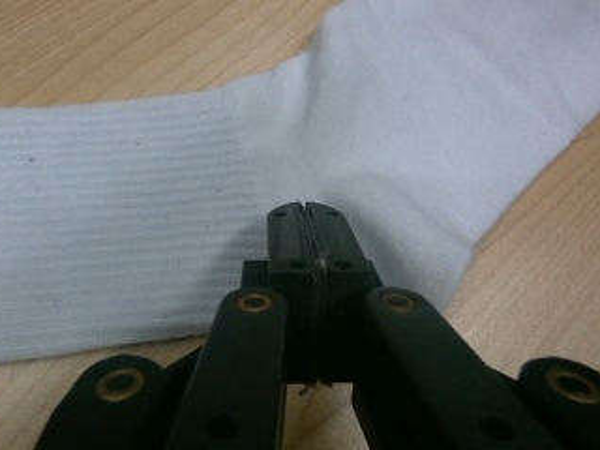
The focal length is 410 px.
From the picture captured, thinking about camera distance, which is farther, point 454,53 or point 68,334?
point 454,53

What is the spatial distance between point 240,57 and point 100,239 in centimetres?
7.4

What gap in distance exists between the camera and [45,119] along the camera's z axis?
4.50 inches

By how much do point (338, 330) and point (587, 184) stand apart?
0.344 feet

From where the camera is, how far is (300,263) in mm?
78

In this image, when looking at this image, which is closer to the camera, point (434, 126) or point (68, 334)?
point (68, 334)

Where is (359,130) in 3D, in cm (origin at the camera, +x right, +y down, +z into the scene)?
(1.7, -2.9, 12.5)

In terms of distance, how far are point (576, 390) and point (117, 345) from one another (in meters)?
0.094

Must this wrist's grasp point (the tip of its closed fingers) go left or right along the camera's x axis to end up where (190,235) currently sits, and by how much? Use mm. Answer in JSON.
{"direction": "left", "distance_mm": 30}

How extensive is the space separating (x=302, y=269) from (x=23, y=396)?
0.078 meters

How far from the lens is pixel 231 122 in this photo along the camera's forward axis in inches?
4.75

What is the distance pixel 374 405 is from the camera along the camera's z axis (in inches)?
2.72

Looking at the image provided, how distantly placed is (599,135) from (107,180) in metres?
0.155

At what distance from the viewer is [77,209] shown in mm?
108

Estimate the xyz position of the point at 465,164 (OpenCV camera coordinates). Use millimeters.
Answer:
(49, -18, 126)

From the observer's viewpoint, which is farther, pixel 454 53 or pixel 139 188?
pixel 454 53

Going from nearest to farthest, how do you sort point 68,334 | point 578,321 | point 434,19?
point 68,334 < point 578,321 < point 434,19

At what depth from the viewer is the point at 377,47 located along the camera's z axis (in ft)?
0.436

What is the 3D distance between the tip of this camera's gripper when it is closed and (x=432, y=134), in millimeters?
55

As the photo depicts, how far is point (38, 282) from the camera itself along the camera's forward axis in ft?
0.332

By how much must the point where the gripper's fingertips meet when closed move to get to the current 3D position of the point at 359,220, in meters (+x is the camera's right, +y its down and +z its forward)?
(0.014, -0.008, -0.013)

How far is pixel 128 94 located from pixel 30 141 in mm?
32

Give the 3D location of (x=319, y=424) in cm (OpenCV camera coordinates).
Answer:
(0.4, 4.8, 9.7)

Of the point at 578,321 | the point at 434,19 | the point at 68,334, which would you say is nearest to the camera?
the point at 68,334

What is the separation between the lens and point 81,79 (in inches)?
4.84

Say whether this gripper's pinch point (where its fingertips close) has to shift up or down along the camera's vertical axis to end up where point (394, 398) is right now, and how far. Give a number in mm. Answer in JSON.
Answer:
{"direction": "down", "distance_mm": 19}

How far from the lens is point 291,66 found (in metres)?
0.130
